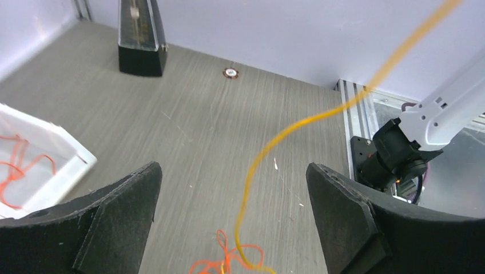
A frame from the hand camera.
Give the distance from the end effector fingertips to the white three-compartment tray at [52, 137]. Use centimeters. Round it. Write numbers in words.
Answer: Thirty-four centimetres.
